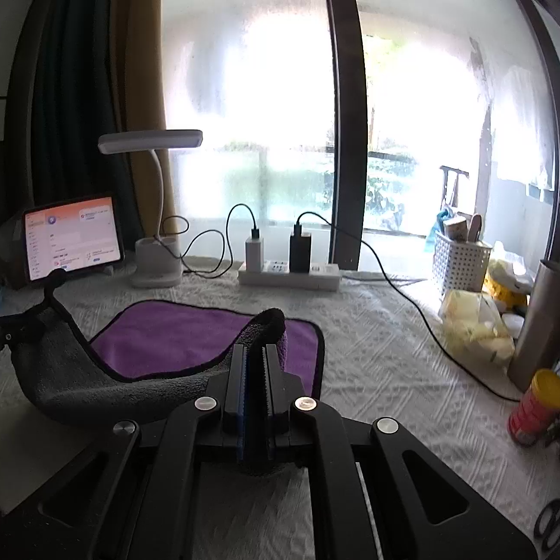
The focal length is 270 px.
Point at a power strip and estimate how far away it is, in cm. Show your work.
Pixel: (324, 277)
Edges: (238, 272), (340, 277)
Apparent span = sqrt((340 - 238)^2 + (277 - 272)^2) = 102 px
True span: about 18.8 cm
Distance from the camera = focal length * true span / apparent span = 270 * 18.8 / 102 = 49.8 cm
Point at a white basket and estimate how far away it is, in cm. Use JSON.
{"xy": [461, 263], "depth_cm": 36.3}
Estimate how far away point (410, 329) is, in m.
0.34
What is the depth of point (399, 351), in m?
0.30
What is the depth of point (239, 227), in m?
0.69
